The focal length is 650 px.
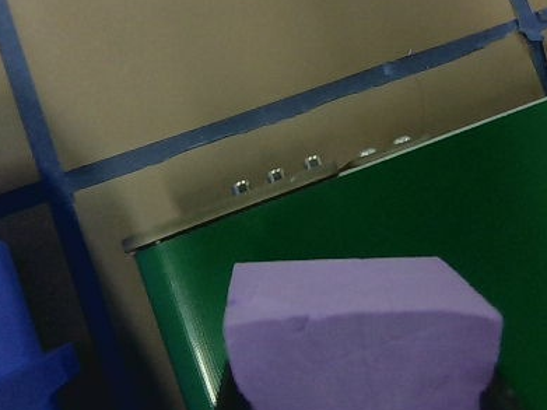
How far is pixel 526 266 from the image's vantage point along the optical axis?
0.769 feet

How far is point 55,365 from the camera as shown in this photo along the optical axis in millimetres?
260

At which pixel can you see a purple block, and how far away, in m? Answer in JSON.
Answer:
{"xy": [360, 370], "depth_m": 0.135}

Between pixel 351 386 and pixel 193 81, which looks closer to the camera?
pixel 351 386

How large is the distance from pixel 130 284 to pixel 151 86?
0.301ft

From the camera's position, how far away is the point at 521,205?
0.236 metres

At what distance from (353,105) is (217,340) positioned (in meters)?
0.137

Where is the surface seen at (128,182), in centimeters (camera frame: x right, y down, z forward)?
(-6.6, -1.0, 30.0)

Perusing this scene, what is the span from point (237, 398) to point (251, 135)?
18.4 centimetres

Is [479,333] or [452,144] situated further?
[452,144]

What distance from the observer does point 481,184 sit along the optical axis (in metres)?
0.236

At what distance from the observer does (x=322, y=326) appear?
0.135 meters

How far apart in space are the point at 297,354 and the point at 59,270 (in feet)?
0.622

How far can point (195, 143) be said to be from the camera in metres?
0.304

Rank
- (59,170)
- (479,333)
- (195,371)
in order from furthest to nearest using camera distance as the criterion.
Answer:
(59,170) > (195,371) > (479,333)

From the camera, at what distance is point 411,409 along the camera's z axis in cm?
13.7

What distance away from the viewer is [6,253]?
28.7 centimetres

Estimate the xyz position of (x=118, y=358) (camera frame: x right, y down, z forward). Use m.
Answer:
(-0.068, 0.067, 0.294)
